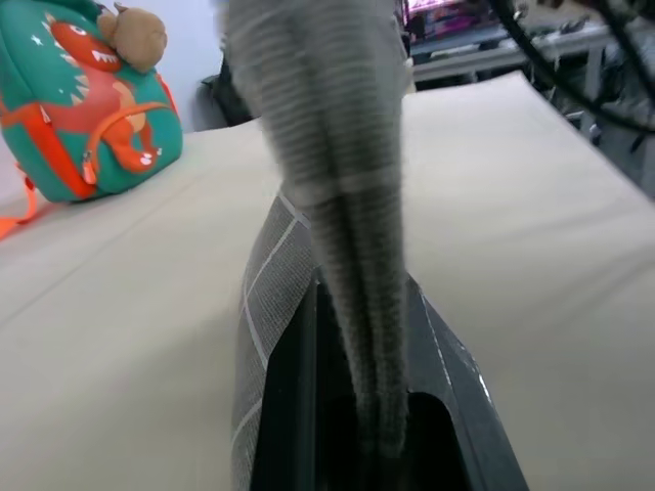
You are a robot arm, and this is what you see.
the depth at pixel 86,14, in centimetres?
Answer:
The camera is 49.5 centimetres from pixel 86,14.
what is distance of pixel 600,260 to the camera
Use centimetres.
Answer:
Estimated at 19.2 centimetres.
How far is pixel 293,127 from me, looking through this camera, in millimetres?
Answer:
Estimated at 58 millimetres.
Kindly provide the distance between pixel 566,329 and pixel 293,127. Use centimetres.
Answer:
15.1 centimetres
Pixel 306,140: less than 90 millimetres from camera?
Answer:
Yep.
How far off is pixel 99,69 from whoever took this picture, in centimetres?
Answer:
Maybe 48.4 centimetres.
